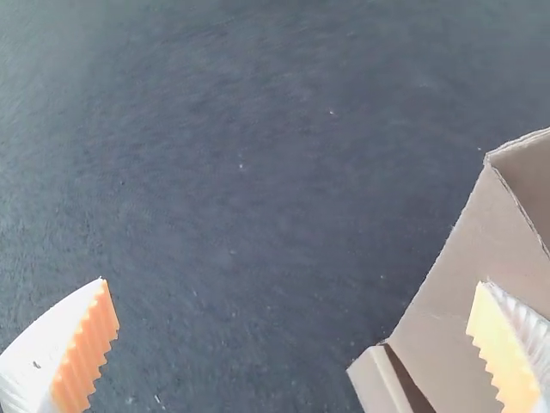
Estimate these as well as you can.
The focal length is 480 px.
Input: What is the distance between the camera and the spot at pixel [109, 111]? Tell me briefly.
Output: The camera is 36.5 cm from the spot at pixel [109, 111].
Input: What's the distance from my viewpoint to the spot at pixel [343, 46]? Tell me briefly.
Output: That's 39.4 cm.
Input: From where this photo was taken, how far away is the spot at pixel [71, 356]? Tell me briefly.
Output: Estimated at 9.5 cm.
